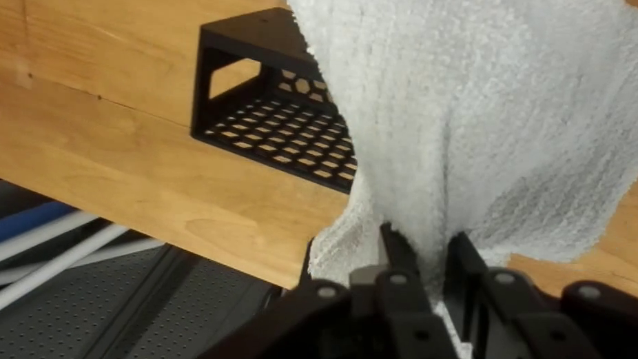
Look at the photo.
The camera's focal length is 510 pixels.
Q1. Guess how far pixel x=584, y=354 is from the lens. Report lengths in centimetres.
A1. 9.0cm

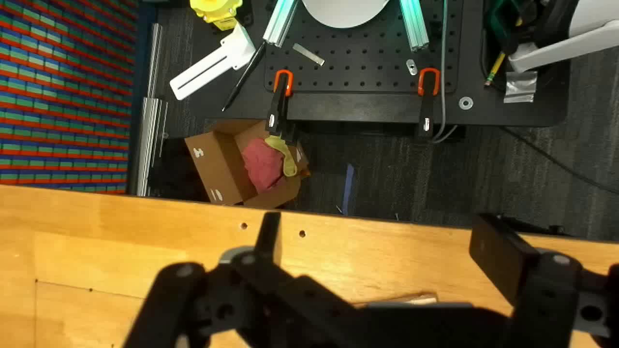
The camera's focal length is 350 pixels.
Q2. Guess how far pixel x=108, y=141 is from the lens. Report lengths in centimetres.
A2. 135.3cm

